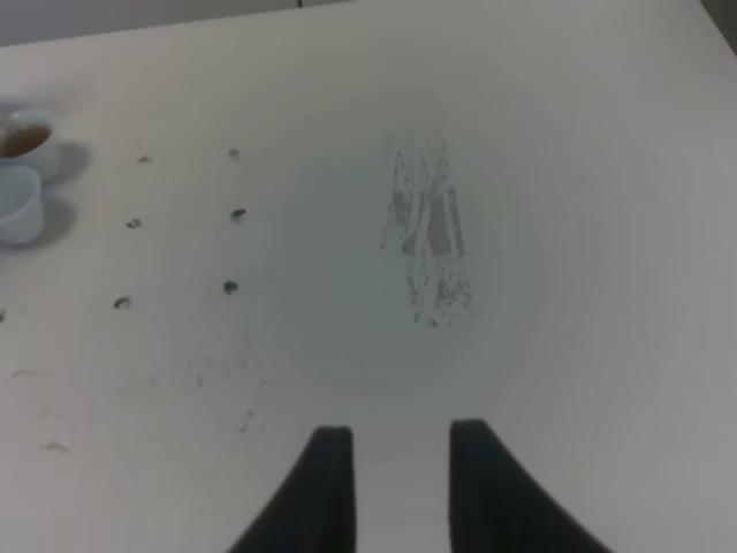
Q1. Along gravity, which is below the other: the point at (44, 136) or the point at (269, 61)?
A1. It's the point at (269, 61).

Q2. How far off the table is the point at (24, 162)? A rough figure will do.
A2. It's 33 mm up.

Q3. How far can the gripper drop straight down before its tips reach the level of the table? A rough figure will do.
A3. The tips are 244 mm up.

